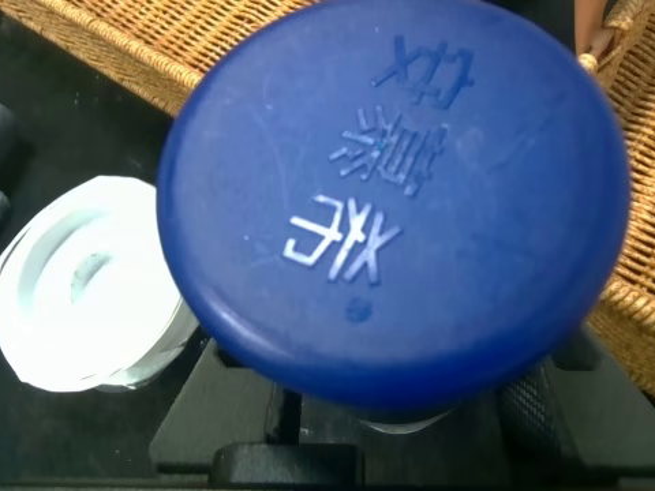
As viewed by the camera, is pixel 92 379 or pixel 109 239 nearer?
pixel 92 379

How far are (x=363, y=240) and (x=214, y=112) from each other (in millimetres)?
30

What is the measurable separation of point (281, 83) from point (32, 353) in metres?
0.204

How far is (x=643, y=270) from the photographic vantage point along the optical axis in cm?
19.1

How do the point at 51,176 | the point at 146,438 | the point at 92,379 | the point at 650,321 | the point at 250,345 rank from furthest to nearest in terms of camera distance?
1. the point at 51,176
2. the point at 146,438
3. the point at 92,379
4. the point at 650,321
5. the point at 250,345

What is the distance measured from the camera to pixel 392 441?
0.190 metres

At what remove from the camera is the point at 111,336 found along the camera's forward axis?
199 millimetres

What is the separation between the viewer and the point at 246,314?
0.055m

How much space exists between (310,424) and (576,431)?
15.1 centimetres

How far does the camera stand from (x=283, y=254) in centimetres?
5.6

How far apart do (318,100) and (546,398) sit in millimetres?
61

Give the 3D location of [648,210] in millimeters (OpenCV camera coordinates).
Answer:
(153, -17, 200)

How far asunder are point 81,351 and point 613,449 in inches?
8.07

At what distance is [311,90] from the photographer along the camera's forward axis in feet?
0.209

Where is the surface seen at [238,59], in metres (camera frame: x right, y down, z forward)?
(-0.013, -0.028, 0.069)

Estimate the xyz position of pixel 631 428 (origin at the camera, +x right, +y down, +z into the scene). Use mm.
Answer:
(48, 29, 66)

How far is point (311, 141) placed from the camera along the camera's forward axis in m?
0.061

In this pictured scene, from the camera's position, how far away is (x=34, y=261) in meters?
0.225

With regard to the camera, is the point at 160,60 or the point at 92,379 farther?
the point at 160,60

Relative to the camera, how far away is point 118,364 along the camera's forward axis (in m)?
0.193

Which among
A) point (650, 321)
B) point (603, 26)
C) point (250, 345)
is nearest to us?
point (250, 345)

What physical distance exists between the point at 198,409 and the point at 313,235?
3.9cm

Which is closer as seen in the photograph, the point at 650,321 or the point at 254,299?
the point at 254,299
